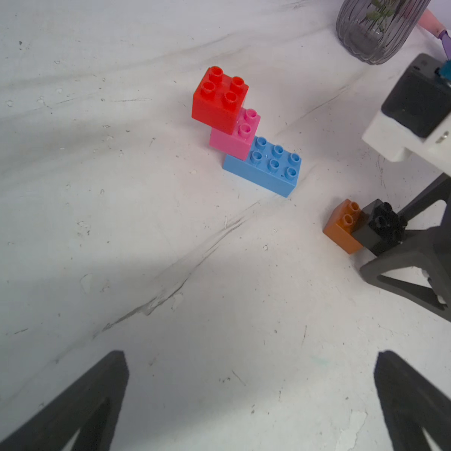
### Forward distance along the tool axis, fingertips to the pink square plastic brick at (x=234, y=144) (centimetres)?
13.7 centimetres.

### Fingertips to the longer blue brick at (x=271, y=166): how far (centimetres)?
14.8 centimetres.

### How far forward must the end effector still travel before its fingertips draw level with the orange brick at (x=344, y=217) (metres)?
0.129 metres.

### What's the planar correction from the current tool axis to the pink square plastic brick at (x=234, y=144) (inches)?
0.6 inches left / 2.0 inches up.

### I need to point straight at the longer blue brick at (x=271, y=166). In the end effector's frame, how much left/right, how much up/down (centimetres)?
1.4 centimetres right / 3.2 centimetres up.

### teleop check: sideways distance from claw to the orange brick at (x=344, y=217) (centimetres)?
7.6 centimetres right.

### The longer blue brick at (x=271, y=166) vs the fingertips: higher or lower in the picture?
Higher.

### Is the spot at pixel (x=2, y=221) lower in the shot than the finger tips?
No.

